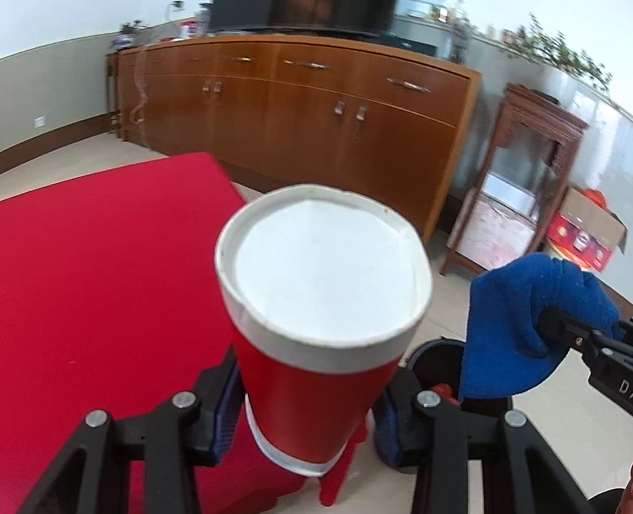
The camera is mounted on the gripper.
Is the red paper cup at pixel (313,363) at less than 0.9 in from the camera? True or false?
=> false
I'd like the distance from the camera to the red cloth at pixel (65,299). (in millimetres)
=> 222 mm
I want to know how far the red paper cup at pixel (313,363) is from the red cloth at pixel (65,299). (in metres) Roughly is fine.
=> 0.30 m
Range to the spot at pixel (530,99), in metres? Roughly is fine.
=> 0.69 m
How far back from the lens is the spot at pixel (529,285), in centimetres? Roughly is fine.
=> 15 cm
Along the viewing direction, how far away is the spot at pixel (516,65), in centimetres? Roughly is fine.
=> 91 cm
